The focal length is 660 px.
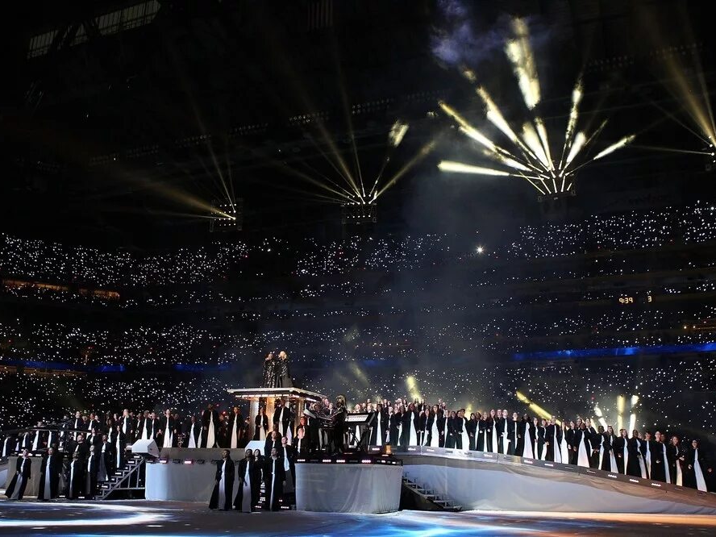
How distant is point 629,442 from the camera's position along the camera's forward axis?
48.6 feet

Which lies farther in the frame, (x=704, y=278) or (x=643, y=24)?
(x=704, y=278)

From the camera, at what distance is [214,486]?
397 inches

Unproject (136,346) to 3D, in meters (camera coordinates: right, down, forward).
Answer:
(-9.54, 3.35, 28.28)

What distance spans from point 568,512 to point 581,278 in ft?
42.1

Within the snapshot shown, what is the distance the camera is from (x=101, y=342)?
28.6m

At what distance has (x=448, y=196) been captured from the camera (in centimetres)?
2436

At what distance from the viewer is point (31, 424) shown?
2442cm

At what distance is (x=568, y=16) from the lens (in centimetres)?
1244

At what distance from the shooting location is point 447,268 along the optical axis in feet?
82.1

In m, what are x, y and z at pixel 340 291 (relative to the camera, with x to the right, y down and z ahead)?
(-0.71, 0.94, 26.75)

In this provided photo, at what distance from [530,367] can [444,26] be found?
13.6 m

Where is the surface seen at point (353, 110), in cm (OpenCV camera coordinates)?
(-11, -386, 1603)

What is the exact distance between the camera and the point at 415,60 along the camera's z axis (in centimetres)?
1422

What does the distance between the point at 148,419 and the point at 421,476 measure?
8.23 meters

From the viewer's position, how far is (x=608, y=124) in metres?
17.8

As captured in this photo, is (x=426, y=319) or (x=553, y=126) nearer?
(x=553, y=126)

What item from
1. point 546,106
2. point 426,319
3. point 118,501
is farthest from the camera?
point 426,319

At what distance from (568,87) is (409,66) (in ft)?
11.7

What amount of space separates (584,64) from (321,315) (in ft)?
52.0

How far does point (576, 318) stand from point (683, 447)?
863cm

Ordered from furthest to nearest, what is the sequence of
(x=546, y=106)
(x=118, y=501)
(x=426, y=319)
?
1. (x=426, y=319)
2. (x=546, y=106)
3. (x=118, y=501)
